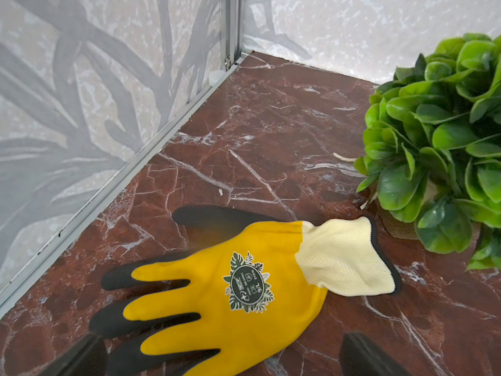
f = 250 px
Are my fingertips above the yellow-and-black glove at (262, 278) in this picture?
no
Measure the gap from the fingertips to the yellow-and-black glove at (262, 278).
111 millimeters
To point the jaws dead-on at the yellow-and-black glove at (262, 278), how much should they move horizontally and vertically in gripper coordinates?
right: 32 millimeters and down: 52 millimeters
